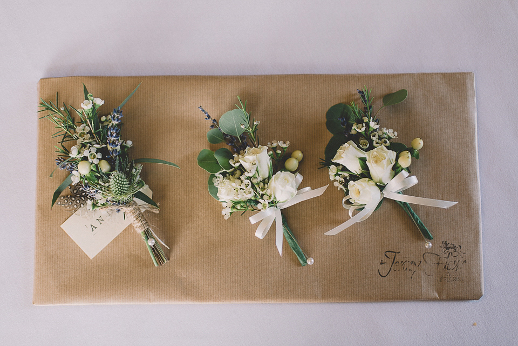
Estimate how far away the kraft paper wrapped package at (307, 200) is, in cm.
41.8
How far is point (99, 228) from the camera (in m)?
0.418
